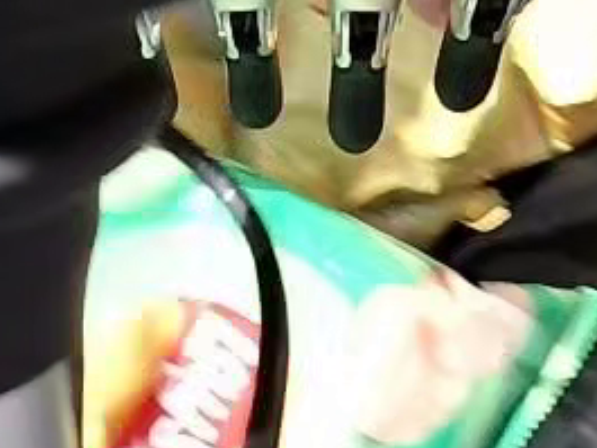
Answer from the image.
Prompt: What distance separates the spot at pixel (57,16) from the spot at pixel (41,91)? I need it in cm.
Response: 0.6 centimetres

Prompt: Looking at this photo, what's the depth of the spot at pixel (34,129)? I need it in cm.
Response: 5.4 centimetres

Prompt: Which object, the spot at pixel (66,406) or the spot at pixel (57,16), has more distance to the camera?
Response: The spot at pixel (66,406)

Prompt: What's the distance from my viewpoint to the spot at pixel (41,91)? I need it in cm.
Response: 5.3 centimetres

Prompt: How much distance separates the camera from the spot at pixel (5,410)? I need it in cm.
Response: 6.7 centimetres

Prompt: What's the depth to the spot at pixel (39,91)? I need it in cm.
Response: 5.3 centimetres

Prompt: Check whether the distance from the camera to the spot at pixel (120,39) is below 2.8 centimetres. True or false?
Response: False

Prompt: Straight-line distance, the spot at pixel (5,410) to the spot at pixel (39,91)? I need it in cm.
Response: 3.3 centimetres

